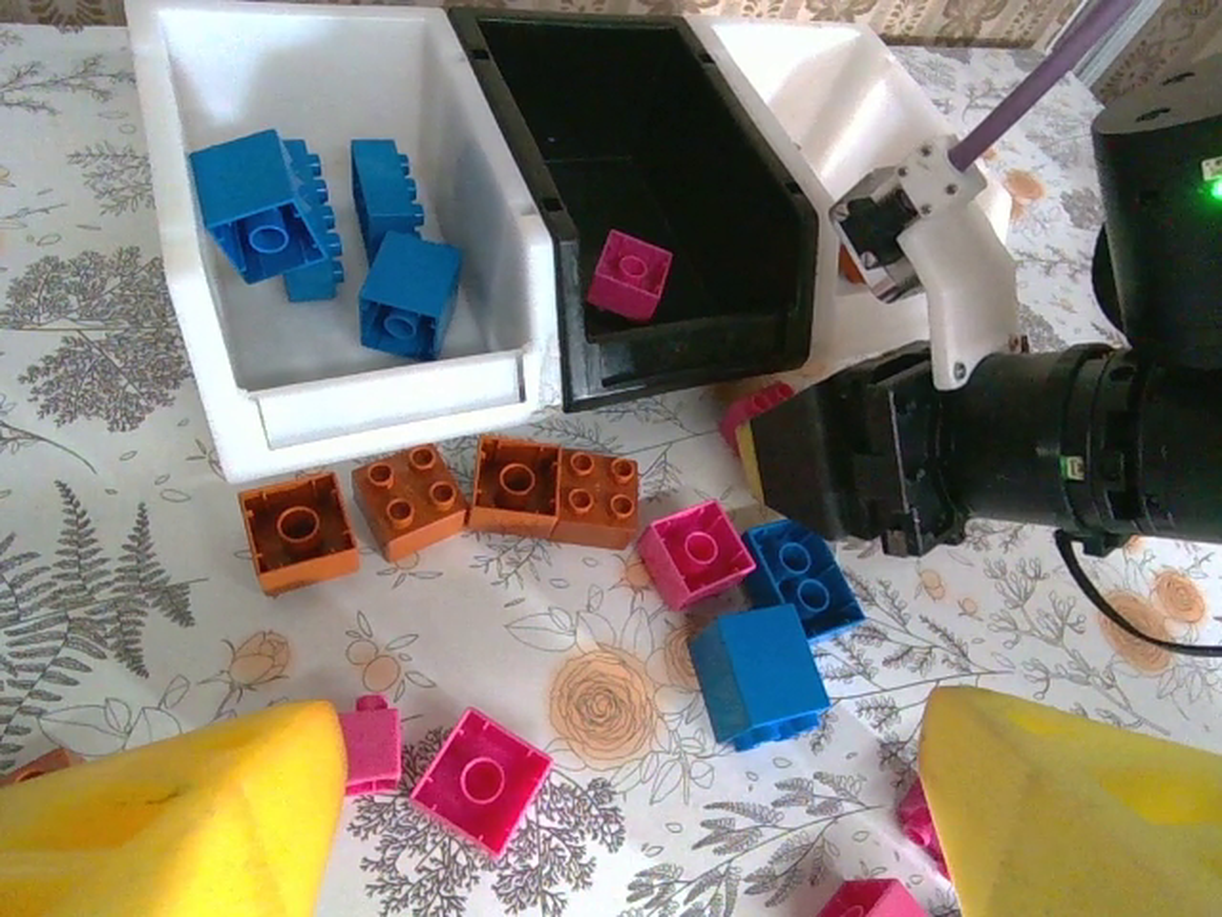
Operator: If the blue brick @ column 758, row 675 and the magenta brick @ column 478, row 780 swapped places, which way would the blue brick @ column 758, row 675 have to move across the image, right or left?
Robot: left
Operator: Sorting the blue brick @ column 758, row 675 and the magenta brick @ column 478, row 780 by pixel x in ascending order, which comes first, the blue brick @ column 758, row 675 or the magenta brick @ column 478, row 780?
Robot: the magenta brick
